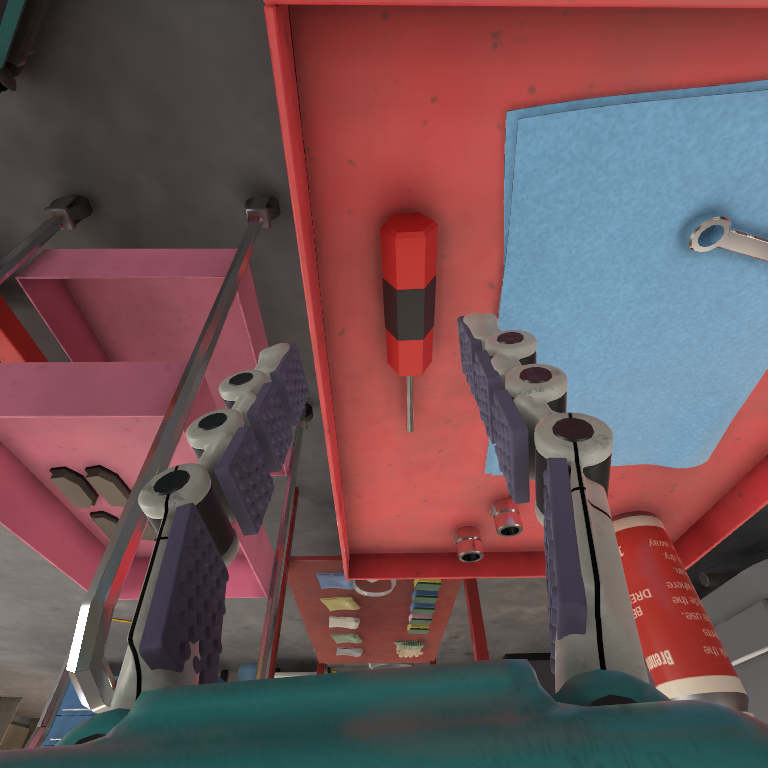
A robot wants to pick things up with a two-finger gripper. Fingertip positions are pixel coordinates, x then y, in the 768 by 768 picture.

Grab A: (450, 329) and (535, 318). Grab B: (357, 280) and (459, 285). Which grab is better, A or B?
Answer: B

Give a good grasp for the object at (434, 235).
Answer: [[365, 295], [452, 293]]

